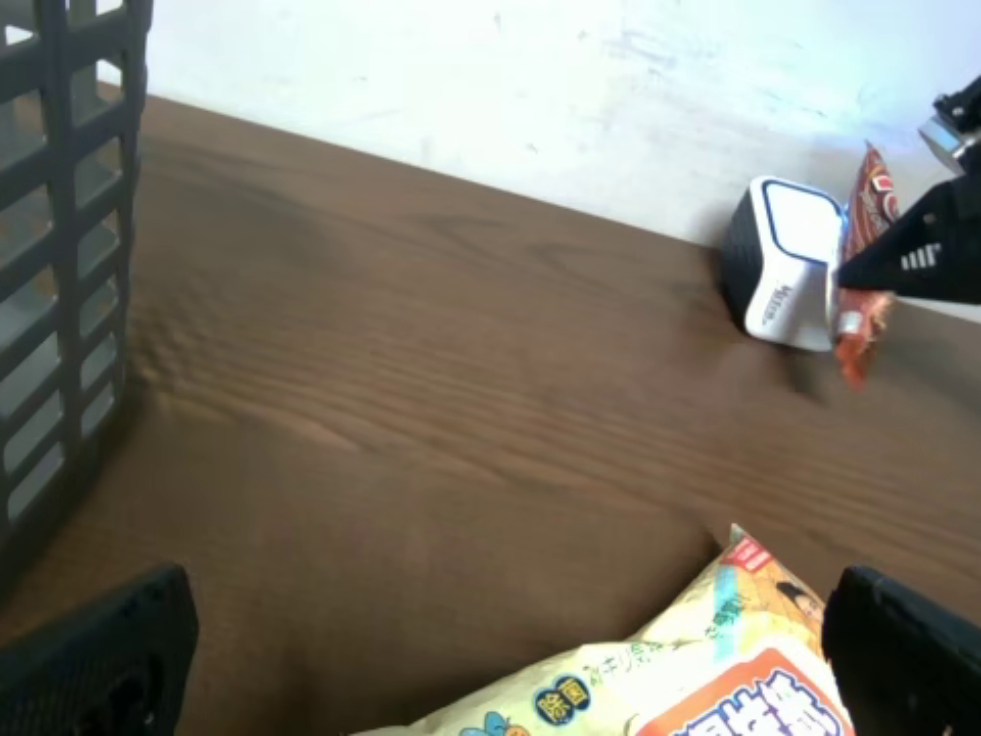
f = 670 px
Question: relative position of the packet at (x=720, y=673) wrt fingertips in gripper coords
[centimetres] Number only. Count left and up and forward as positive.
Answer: [-7.3, -11.8, 8.4]

